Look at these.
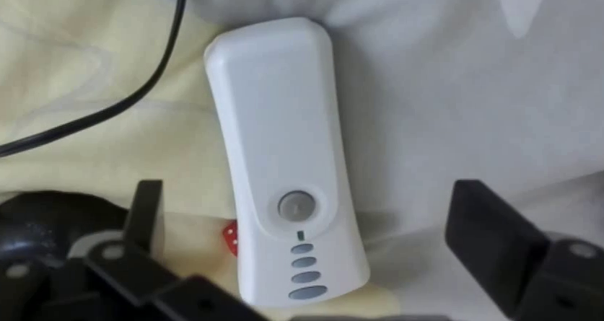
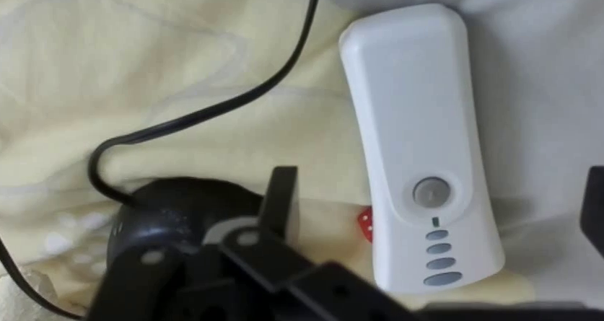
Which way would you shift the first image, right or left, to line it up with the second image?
right
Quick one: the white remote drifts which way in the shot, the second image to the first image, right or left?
left
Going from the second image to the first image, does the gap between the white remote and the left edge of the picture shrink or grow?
shrink
